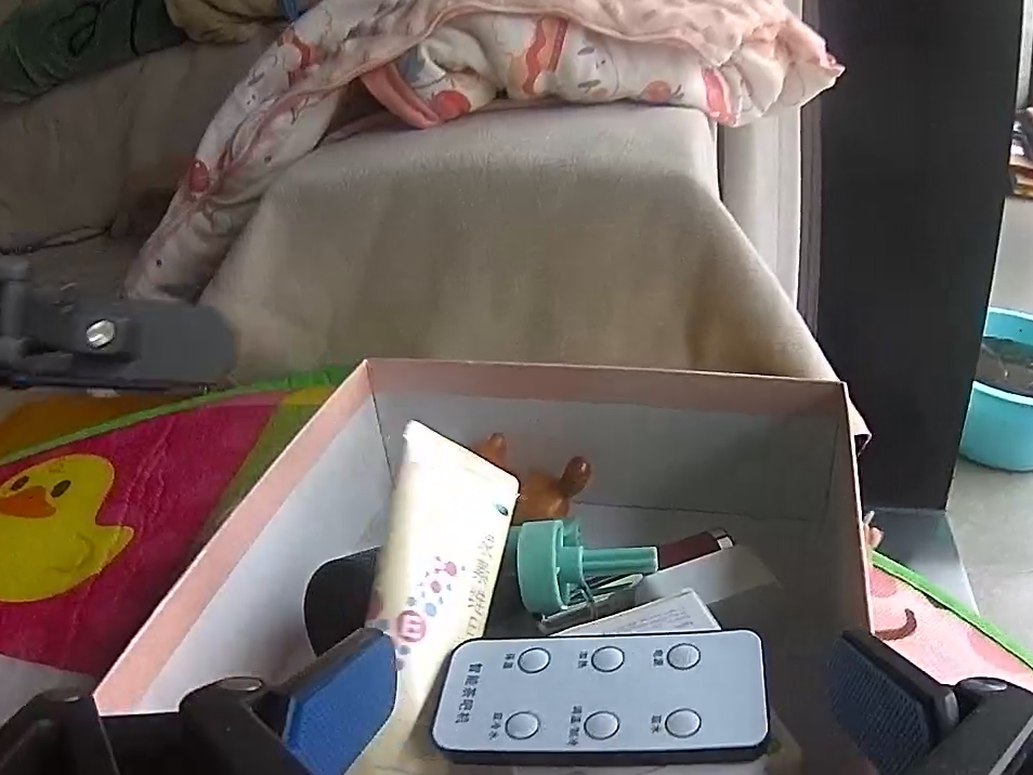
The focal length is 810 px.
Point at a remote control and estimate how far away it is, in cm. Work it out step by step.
Location: (600, 698)
Edges: (440, 701), (766, 696)
Size in the image = sqrt((766 - 440)^2 + (701 - 696)^2) = 326 px
Real size ≈ 8.1 cm
Distance = focal length * real size / size in the image = 810 * 8.1 / 326 = 20.1 cm
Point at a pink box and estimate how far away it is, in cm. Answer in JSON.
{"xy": [225, 573], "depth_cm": 22.8}
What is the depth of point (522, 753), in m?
0.181
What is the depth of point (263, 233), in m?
0.402
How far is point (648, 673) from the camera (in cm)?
20.0
